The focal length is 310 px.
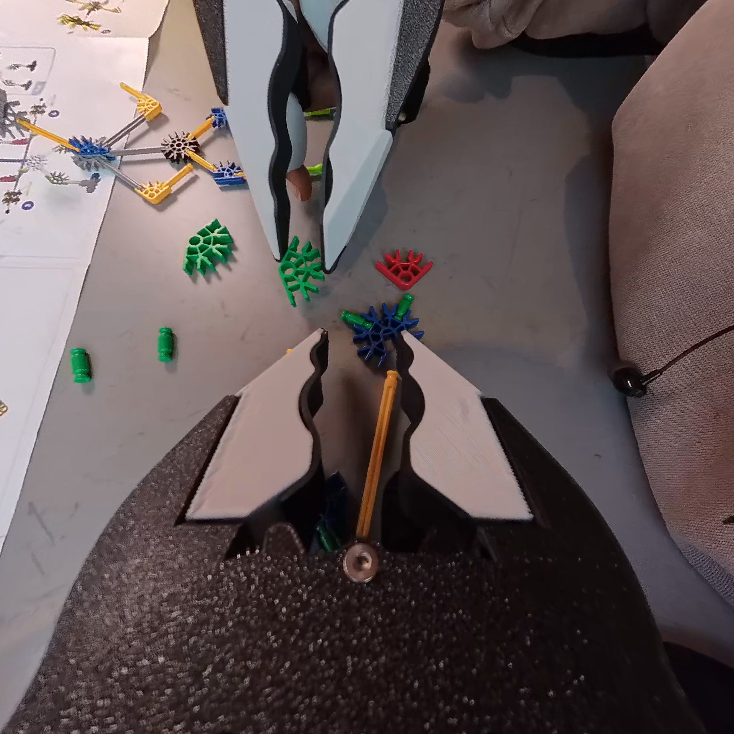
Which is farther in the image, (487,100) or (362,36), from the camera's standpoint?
(487,100)

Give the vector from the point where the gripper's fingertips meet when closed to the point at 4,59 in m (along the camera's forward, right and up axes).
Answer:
(0.067, -0.259, 0.205)

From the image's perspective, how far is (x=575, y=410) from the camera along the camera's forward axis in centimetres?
16.1

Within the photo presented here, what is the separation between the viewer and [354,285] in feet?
0.588

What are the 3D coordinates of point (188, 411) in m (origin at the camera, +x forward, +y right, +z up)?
(0.154, -0.089, -0.022)

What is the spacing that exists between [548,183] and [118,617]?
0.909ft

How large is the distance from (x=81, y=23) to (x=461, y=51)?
29.3cm

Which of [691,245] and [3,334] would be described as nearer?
[691,245]

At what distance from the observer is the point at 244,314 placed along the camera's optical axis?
6.74 inches

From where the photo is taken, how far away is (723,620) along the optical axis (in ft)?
0.443

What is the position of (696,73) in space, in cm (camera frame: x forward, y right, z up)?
(13.7, 14.7, 13.1)

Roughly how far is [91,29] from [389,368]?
34.4cm

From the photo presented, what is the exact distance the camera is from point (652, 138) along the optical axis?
0.504ft

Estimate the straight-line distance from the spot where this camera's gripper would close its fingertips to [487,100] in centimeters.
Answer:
21.6

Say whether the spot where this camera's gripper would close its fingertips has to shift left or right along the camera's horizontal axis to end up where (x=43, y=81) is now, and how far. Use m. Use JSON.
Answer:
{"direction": "left", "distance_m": 0.227}

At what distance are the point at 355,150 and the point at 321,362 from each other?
0.299 ft

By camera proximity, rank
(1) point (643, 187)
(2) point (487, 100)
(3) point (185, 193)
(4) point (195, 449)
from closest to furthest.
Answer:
(4) point (195, 449) < (1) point (643, 187) < (3) point (185, 193) < (2) point (487, 100)

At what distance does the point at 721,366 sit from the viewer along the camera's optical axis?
4.94 inches

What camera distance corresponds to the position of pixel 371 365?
16.5cm

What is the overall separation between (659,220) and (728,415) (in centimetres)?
9.4

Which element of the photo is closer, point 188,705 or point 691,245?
point 188,705

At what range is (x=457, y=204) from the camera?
0.199m

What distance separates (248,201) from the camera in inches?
7.63

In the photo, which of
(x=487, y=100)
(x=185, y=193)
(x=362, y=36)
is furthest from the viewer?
(x=487, y=100)

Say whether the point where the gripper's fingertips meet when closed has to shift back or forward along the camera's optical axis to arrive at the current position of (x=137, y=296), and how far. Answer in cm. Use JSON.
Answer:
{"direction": "forward", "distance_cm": 1.9}

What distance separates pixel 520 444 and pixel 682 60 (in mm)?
203

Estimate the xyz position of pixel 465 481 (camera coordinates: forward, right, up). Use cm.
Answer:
(7.0, 2.2, -2.6)
